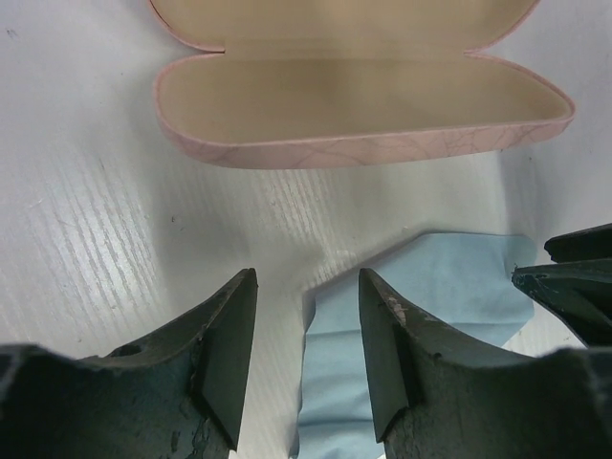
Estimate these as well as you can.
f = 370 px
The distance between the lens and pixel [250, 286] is 13.0 centimetres.
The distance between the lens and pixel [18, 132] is 12.8 centimetres.
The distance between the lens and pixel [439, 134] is 12.0 centimetres.
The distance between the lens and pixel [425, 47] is 17.2 centimetres.
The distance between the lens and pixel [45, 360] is 3.5 centimetres.
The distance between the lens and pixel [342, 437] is 18.6 centimetres.
